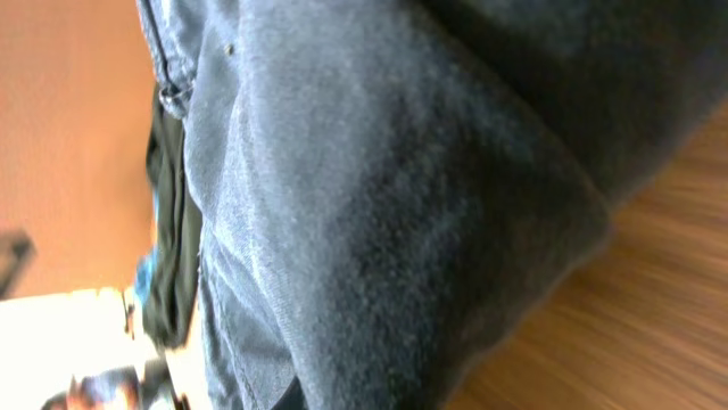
Q1. Range to the spot at column 448, row 166?
A: 10 inches B: 6 inches C: 16 inches D: 4 inches
A1. D: 4 inches

Q2. Estimate the distance between the camera and the spot at column 68, row 50.
A: 16 inches B: 10 inches C: 26 inches D: 41 inches
A2. C: 26 inches

Q3. How far away from the viewer does the spot at column 464, row 123 sit?
A: 3 inches B: 4 inches C: 2 inches D: 1 inch
A3. B: 4 inches

Q4. What is the direct line distance between the spot at column 68, row 50 and the spot at column 393, row 205?
A: 32 inches B: 55 inches
A4. A: 32 inches

Q5. Looking at this photo, what's the depth of the spot at column 481, row 85?
A: 4 inches B: 2 inches
A5. A: 4 inches

